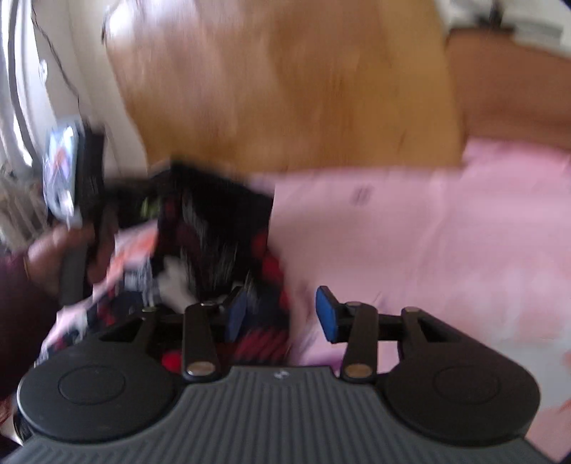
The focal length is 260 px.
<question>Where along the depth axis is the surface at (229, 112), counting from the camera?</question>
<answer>Roughly 0.491 m</answer>
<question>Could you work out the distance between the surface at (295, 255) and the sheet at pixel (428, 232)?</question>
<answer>Roughly 0.137 m</answer>
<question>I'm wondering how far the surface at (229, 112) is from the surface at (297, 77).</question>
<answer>Roughly 0.169 m</answer>
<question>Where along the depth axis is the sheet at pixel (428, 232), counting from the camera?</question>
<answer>Roughly 0.229 m</answer>
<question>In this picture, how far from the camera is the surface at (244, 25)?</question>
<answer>Roughly 0.355 m</answer>
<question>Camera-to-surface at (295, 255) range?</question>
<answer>Roughly 0.265 m</answer>
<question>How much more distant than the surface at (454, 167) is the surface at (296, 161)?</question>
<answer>Roughly 0.179 m</answer>
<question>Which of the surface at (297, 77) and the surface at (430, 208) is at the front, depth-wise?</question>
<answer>The surface at (430, 208)</answer>
